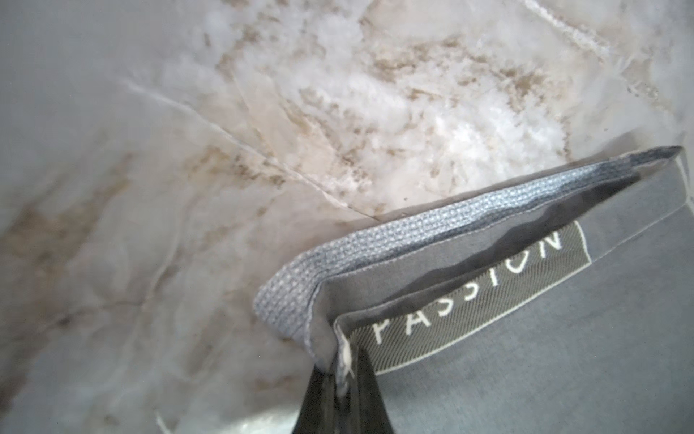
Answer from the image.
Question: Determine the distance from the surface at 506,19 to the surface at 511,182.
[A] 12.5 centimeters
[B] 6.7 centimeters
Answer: B

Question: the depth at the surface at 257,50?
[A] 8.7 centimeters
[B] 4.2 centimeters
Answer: A

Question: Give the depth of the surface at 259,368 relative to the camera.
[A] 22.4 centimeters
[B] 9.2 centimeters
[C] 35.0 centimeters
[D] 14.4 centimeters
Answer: B

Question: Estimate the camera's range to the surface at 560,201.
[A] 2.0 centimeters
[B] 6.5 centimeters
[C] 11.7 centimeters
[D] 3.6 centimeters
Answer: C

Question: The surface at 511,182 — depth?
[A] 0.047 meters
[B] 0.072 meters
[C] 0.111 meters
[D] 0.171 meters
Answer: C

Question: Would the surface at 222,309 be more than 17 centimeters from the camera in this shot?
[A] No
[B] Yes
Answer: A

